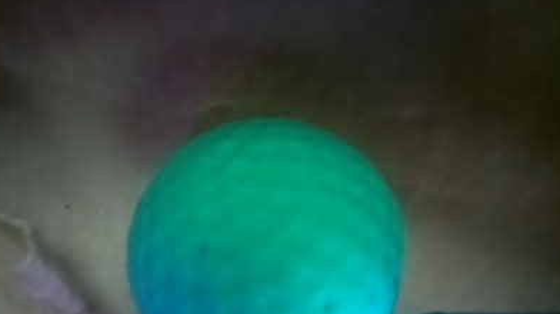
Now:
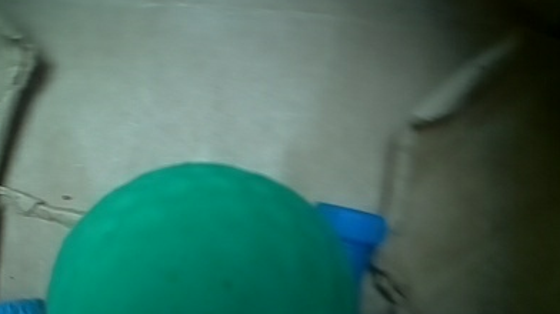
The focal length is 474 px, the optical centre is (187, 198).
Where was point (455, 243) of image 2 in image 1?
out of view
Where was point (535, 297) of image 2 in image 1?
out of view
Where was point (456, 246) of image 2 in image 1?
out of view
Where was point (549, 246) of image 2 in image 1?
out of view
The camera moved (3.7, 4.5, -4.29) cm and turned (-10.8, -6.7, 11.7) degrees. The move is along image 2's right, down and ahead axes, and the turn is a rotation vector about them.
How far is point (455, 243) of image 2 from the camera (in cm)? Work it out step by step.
Match in image 1: out of view, so can't triangulate
Estimated depth: about 12.1 cm
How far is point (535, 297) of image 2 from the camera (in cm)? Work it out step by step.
Match in image 1: out of view, so can't triangulate
Estimated depth: about 11.9 cm
